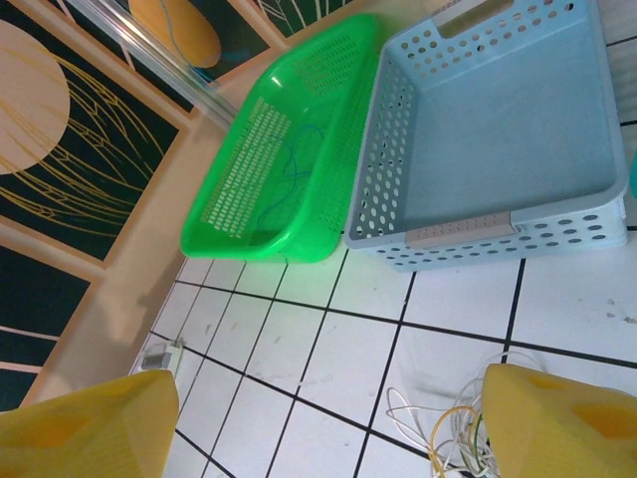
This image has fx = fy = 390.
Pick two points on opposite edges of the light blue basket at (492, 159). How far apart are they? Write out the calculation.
True size ≈ 21.4 cm
Edges: (362, 147), (616, 117)
Size in the image = √((616 - 362)² + (147 - 117)²) = 256 px
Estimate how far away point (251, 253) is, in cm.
42.6
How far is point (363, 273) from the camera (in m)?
0.437
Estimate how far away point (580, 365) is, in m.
0.267
